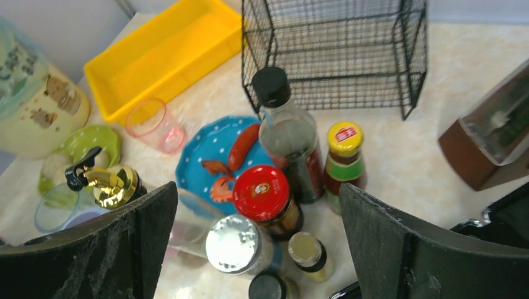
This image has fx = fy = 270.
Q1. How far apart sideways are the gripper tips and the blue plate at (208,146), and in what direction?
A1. Left 10.2 centimeters

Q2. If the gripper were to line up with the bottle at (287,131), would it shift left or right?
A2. Right

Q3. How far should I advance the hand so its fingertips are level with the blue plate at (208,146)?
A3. 25.8 centimeters

